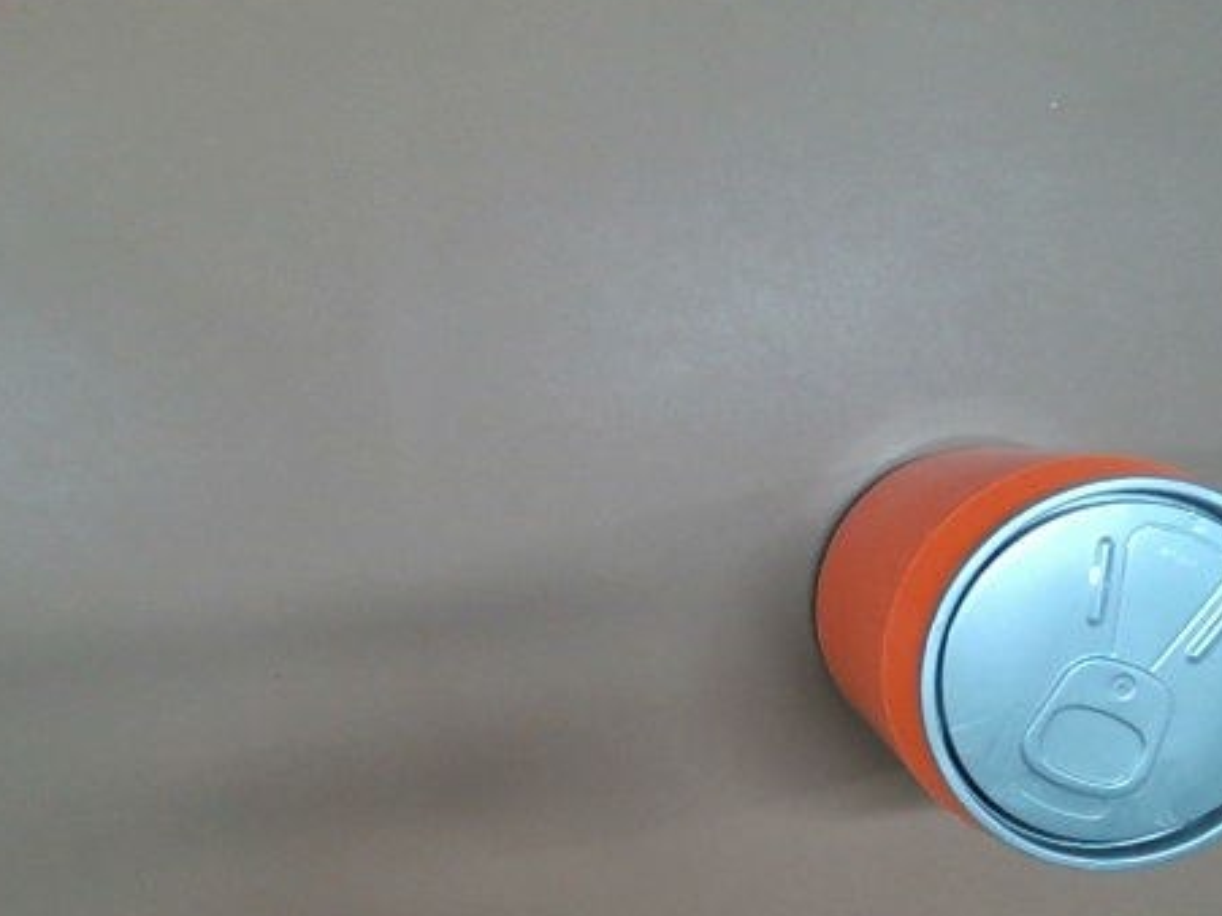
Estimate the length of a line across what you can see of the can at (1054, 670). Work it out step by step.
Real size: about 16.5 cm
Endpoints: (977, 825), (1158, 464)
Size in pixels = sqrt((1158 - 977)^2 + (825 - 464)^2) = 404 px
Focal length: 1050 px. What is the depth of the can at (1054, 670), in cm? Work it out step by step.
Depth = focal length * real size / size in pixels = 1050 * 16.5 / 404 = 42.9 cm
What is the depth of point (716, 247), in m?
0.590
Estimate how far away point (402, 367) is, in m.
0.610
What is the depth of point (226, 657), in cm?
64.8
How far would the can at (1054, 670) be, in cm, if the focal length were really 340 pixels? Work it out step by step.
Depth = focal length * real size / size in pixels = 340 * 16.5 / 404 = 13.9 cm
